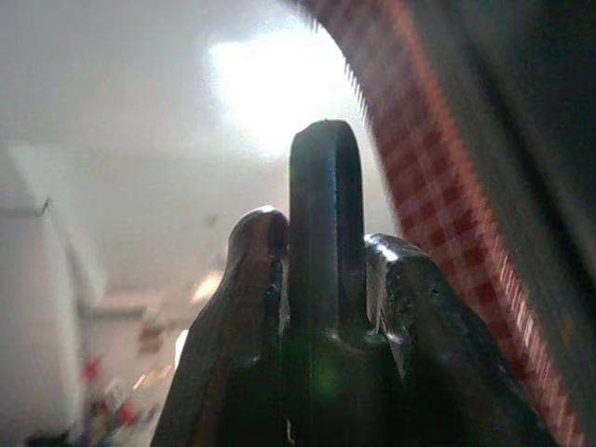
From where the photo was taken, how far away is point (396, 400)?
64mm

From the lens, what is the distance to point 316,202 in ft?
0.277

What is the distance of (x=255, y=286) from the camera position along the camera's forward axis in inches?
2.61

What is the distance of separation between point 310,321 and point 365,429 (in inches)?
0.82

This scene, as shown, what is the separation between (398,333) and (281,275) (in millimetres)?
24

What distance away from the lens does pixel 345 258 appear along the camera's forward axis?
0.079 m

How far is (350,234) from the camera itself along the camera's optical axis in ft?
0.269

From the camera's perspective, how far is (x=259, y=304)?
0.207 feet

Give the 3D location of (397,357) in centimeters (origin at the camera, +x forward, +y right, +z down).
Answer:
(6.7, 1.8, 2.4)

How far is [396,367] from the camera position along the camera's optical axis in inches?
2.65

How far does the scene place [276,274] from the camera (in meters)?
0.071

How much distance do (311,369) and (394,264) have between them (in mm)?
27

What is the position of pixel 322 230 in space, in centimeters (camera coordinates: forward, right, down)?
(8.2, 0.5, 0.2)

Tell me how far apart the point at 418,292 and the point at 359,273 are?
14 millimetres

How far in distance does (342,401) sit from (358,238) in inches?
1.30

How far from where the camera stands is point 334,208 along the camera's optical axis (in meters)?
0.083

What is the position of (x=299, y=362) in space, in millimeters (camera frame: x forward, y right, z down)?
(72, 0, 26)
